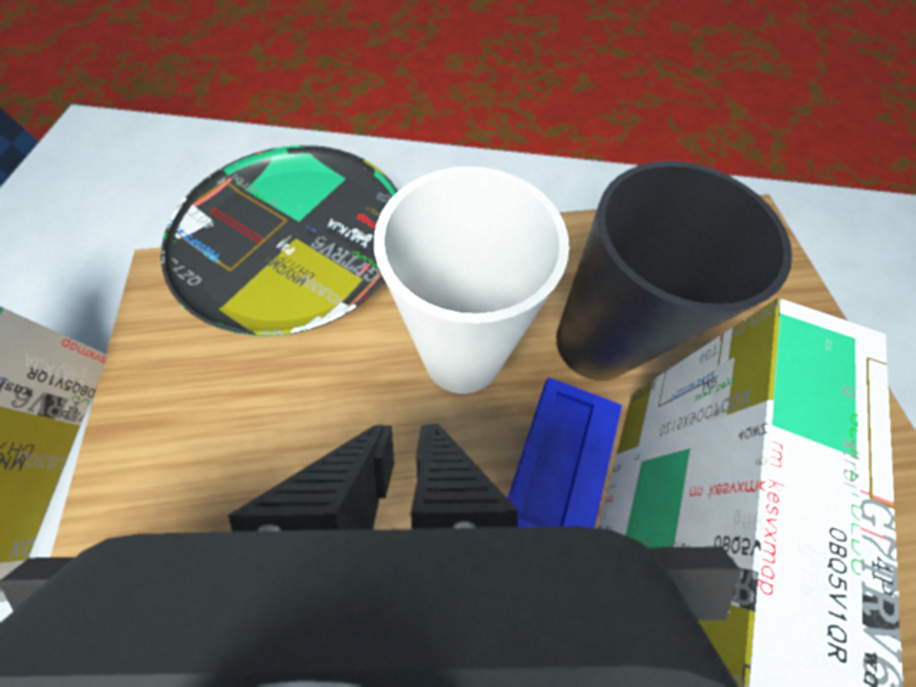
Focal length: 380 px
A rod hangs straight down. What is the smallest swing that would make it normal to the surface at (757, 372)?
90°.
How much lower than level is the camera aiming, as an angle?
66°.
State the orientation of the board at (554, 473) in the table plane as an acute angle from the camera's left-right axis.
68°.
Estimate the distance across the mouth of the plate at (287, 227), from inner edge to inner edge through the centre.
6in.
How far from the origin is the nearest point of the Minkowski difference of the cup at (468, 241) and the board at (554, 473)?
1in.
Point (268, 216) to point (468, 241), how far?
7in.
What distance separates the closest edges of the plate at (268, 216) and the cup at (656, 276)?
4in.
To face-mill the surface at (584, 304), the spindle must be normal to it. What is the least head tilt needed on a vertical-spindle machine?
84°.
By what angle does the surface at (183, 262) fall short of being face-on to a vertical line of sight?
28°.
